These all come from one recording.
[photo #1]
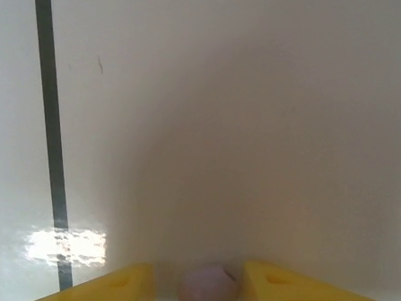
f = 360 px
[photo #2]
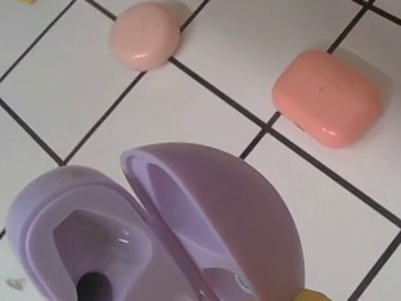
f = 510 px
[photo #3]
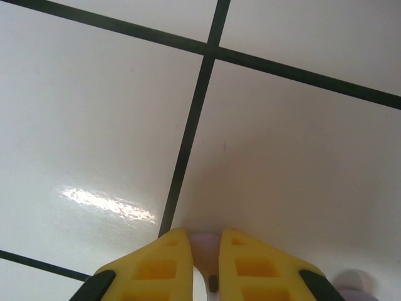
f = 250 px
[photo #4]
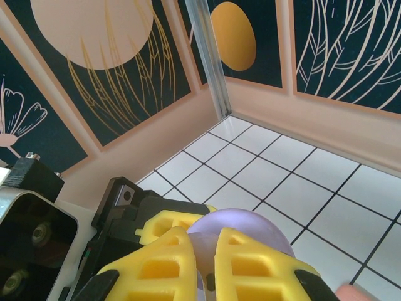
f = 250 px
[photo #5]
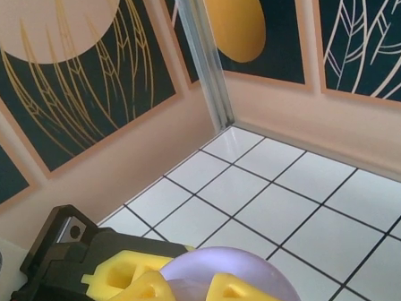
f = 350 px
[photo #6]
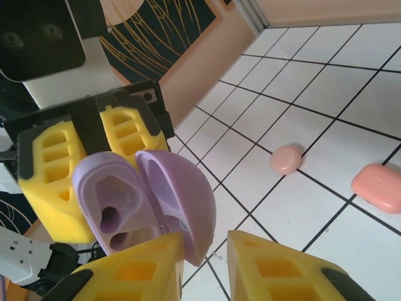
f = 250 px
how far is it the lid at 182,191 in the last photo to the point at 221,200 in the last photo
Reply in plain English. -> Looks like 37.7 centimeters.
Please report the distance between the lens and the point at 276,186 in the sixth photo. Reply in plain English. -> Maybe 38.5 centimeters.
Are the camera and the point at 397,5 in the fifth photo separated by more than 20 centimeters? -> yes
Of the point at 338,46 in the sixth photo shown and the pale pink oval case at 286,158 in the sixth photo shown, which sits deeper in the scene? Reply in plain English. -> the point at 338,46 in the sixth photo shown
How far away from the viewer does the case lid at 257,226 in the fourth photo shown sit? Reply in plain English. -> It's about 9.8 centimeters away.
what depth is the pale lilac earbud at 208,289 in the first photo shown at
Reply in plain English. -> Estimated at 9.2 centimeters.
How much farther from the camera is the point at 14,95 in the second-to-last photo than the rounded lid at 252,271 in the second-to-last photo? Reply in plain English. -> 47.6 centimeters, approximately.
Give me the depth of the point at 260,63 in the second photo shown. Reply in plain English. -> Estimated at 32.0 centimeters.
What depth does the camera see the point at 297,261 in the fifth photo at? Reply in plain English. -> It's roughly 47.8 centimeters from the lens.
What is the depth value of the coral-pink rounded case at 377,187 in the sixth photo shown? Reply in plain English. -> The depth is 27.2 centimeters.
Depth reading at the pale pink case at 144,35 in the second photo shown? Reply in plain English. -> Roughly 33.9 centimeters from the viewpoint.
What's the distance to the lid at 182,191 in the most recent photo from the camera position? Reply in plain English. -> 7.8 centimeters from the camera.
